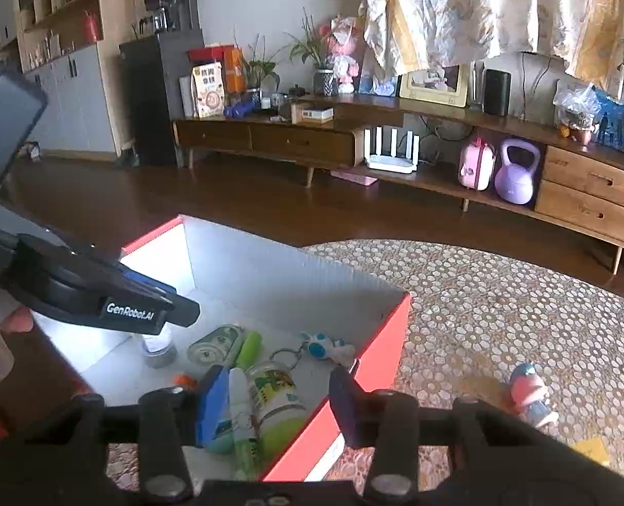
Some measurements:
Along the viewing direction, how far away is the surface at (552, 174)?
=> roughly 129.7 centimetres
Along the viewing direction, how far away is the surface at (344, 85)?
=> roughly 183.0 centimetres
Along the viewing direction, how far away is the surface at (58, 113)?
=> roughly 275.9 centimetres
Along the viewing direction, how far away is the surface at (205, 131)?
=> roughly 209.4 centimetres
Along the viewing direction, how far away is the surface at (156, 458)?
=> roughly 5.9 centimetres
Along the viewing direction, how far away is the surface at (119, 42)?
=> roughly 223.8 centimetres
